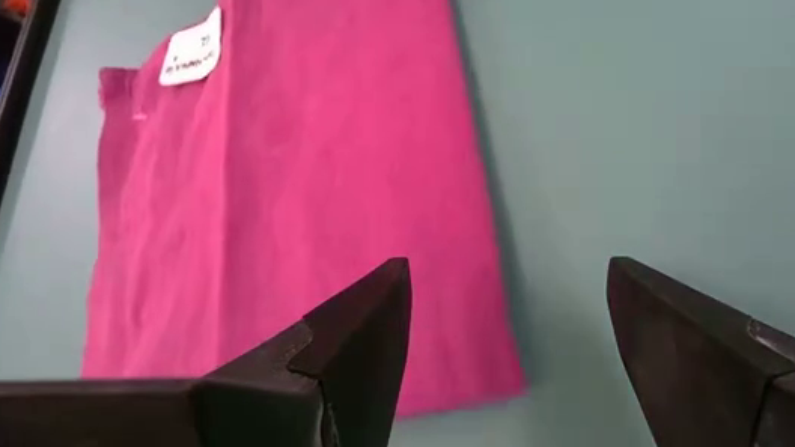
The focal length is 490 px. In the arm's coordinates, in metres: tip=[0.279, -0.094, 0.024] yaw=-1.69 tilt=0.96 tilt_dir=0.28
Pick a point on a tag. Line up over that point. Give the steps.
Tag: pixel (191, 45)
Spot straight below the gripper: (553, 313)
Gap right in the picture ≈ -0.198 m
Gap up in the picture ≈ 0.183 m
Picture right, in the arm's axes = (cos(yaw), sin(yaw)) = (cos(-1.69), sin(-1.69)) = (-0.119, -0.993)
Picture up, in the arm's axes = (-sin(yaw), cos(yaw)) = (0.993, -0.119)
Move = gap right × picture right + gap up × picture up = -0.198 × (-0.119, -0.993) + 0.183 × (0.993, -0.119) = (0.205, 0.175) m
New position = tip + move = (0.279, -0.094) + (0.205, 0.175) = (0.484, 0.081) m
Length of the move = √(0.205² + 0.175²) = 0.270 m
Lined up to begin with (within 0.02 m)? 0.270 ≥ 0.02, so no
